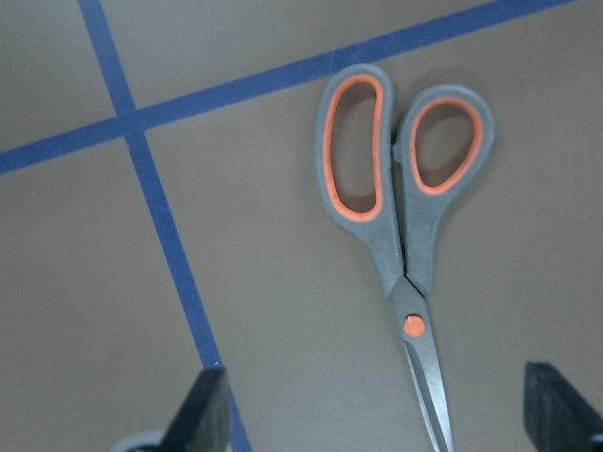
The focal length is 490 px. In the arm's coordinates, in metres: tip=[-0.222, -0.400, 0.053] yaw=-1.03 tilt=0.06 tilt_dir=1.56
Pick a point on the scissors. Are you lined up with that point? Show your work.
Scissors: at (403, 263)
Going straight down, the gripper lands at: (371, 312)
Error right in the picture ≈ 0.014 m
Error up in the picture ≈ 0.025 m
Picture right, in the arm's axes = (cos(yaw), sin(yaw)) = (cos(-1.03), sin(-1.03)) = (0.515, -0.857)
Picture up, in the arm's axes = (-sin(yaw), cos(yaw)) = (0.857, 0.515)
Move = error right * picture right + error up * picture up = 0.014 * (0.515, -0.857) + 0.025 * (0.857, 0.515) = (0.029, 0.001) m
Goal = tip + move = (-0.222, -0.400) + (0.029, 0.001) = (-0.193, -0.399) m
Length of the move = sqrt(0.029^2 + 0.001^2) = 0.029 m
Lined up (within 0.02 m)? 0.029 >= 0.02, so no
